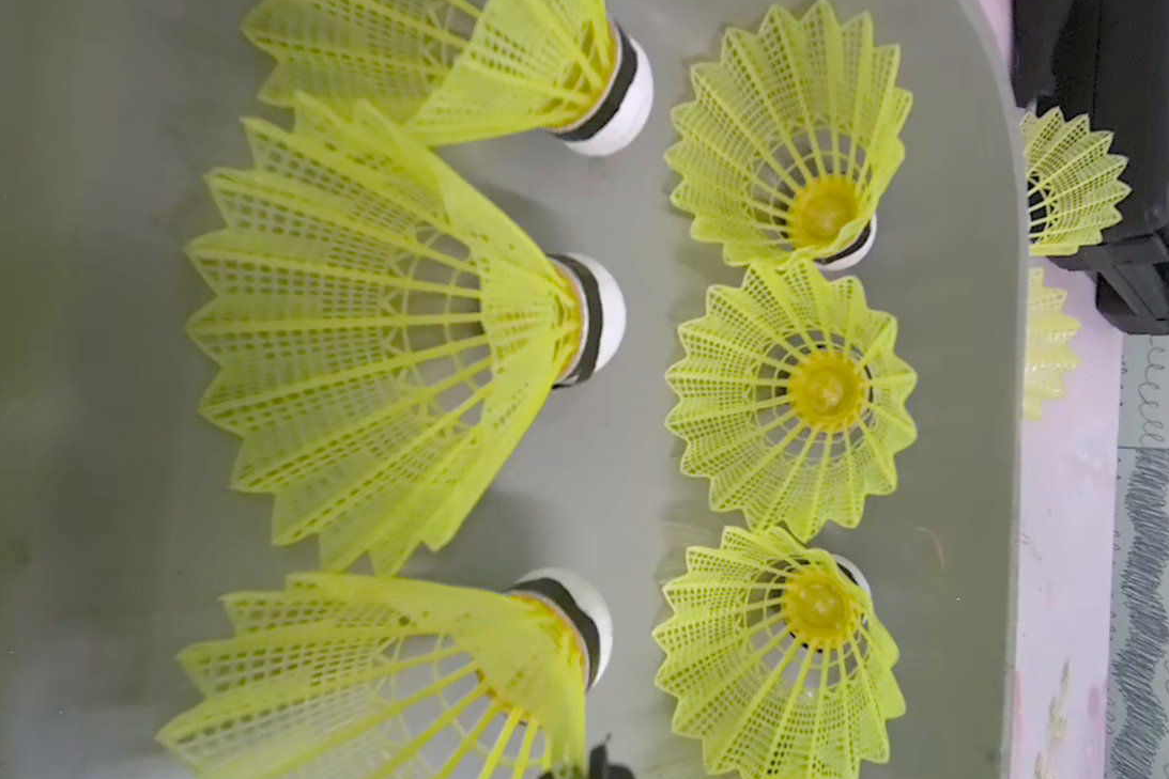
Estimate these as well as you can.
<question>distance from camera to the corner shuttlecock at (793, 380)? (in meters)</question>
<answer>The camera is 0.219 meters from the corner shuttlecock at (793, 380).</answer>
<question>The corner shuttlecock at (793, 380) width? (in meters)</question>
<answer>That'd be about 0.059 meters.</answer>
